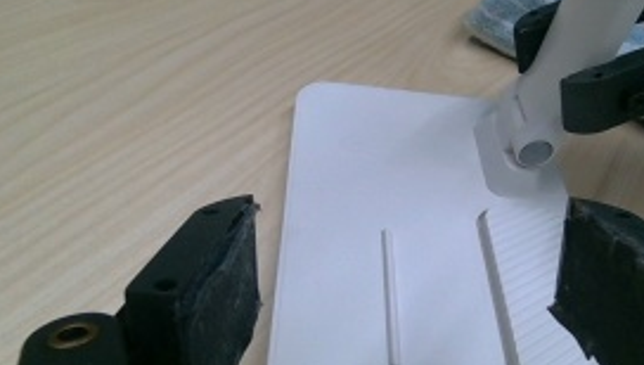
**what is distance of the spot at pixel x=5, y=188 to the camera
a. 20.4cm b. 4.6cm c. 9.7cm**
a. 20.4cm

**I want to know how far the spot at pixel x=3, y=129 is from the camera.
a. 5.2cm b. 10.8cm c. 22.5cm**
c. 22.5cm

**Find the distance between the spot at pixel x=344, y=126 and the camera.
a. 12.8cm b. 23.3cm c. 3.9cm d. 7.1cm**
b. 23.3cm

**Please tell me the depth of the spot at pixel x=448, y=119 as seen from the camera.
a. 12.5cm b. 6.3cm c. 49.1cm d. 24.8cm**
d. 24.8cm

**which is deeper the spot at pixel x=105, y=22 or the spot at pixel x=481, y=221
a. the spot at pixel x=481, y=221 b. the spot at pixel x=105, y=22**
b. the spot at pixel x=105, y=22

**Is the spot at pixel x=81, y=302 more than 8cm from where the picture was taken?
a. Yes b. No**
a. Yes

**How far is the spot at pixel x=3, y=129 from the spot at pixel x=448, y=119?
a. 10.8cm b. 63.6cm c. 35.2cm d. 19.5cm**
d. 19.5cm

